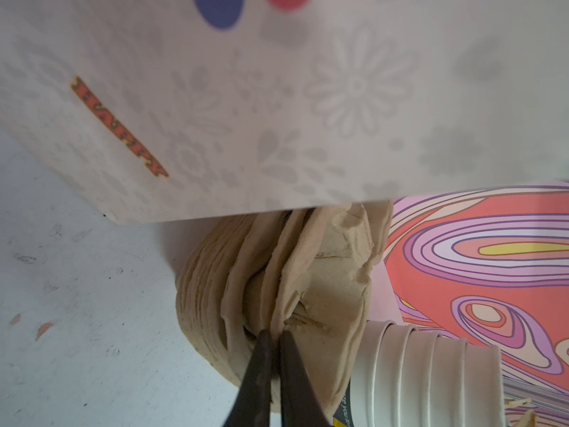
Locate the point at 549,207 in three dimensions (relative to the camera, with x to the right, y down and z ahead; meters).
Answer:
(0.427, -0.010, 0.406)

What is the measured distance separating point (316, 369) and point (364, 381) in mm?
48

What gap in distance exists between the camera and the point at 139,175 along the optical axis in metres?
0.084

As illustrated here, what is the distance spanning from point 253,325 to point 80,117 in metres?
0.099

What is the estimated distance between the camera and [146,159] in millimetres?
75

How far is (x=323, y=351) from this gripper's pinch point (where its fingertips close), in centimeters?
7.7

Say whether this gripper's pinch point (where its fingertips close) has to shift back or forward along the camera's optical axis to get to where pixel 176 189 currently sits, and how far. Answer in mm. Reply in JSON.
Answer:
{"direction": "back", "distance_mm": 17}

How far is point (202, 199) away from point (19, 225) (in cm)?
11.1

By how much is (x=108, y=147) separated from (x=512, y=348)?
2.898 feet

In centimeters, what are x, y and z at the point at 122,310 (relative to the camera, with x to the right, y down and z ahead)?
(-10.1, 5.6, 14.5)

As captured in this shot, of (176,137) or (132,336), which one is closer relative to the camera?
(176,137)

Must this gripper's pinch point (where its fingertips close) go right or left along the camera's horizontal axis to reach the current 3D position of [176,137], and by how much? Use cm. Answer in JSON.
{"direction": "left", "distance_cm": 2.4}

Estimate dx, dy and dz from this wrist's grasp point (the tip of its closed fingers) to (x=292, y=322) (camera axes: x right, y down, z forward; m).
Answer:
(0.010, 0.024, 0.076)

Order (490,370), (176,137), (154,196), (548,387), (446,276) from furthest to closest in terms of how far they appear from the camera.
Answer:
(548,387), (446,276), (490,370), (154,196), (176,137)

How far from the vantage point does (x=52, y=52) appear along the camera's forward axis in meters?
0.060

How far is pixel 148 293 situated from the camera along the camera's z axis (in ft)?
0.516

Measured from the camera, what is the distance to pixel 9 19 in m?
0.057

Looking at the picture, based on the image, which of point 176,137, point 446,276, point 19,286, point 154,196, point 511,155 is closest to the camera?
point 511,155

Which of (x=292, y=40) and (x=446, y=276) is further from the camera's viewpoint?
(x=446, y=276)

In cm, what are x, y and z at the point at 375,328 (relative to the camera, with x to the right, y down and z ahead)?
(7.4, 8.9, 20.1)

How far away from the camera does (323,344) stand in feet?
0.525

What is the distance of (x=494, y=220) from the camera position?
454mm

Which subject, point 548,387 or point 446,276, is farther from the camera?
point 548,387

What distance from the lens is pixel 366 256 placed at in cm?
17.4

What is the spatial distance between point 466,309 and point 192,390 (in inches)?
26.53

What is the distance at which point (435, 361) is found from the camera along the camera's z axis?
0.533 ft

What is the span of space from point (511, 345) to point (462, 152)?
835mm
